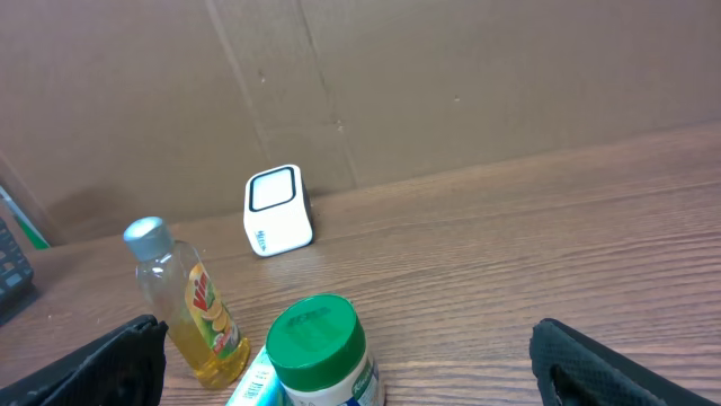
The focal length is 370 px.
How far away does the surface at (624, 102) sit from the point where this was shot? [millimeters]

527 millimeters

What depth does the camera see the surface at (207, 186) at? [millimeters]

722 millimeters

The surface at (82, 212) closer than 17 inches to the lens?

No

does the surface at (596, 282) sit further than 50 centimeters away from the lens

No

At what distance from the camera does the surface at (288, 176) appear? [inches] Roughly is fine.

22 inches

